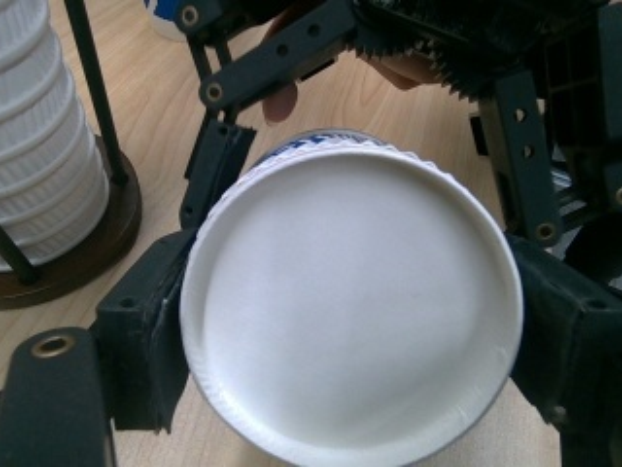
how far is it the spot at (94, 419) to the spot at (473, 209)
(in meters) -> approx. 0.061 meters
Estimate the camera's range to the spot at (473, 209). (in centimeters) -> approx. 6.8 centimeters
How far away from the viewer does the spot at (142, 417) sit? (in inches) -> approx. 2.7 inches
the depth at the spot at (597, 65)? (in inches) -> approx. 4.2 inches
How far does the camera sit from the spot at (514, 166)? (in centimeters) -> approx. 11.6 centimeters
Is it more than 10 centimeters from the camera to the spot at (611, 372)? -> no
